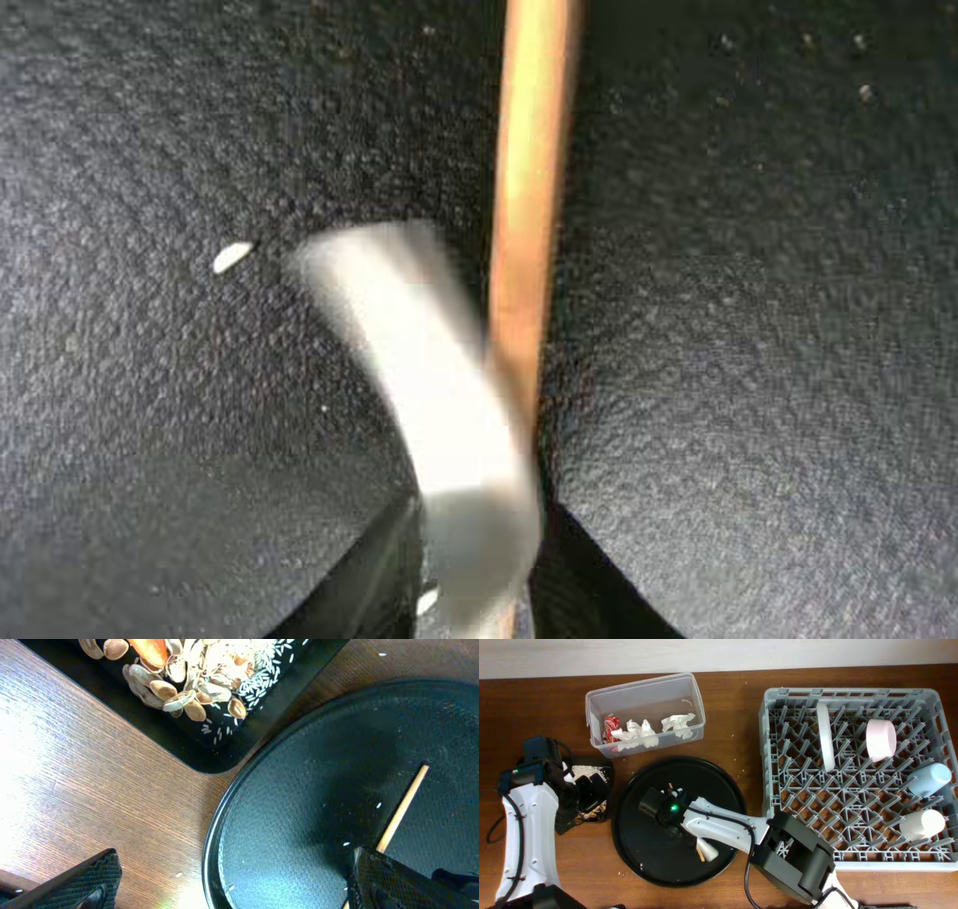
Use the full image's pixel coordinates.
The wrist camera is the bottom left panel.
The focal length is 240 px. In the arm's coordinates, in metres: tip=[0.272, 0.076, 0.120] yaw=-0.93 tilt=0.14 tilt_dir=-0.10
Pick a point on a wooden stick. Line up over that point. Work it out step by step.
Wooden stick: at (401, 808)
Where the gripper would land: (226, 763)
Gap right in the image ≈ 0.181 m
Gap up in the image ≈ -0.052 m
Image right, in the arm's axes = (cos(yaw), sin(yaw)) = (cos(-0.93), sin(-0.93)) = (0.598, -0.802)
Image up, in the arm's axes = (-sin(yaw), cos(yaw)) = (0.802, 0.598)
Move = gap right · image right + gap up · image up = 0.181 · (0.598, -0.802) + (-0.052) · (0.802, 0.598) = (0.067, -0.176) m
Target = tip + move = (0.272, 0.076) + (0.067, -0.176) = (0.339, -0.100) m
Length of the move = √(0.067² + (-0.176)²) = 0.188 m
Lined up before the move (within 0.02 m)? 0.188 ≥ 0.02, so no
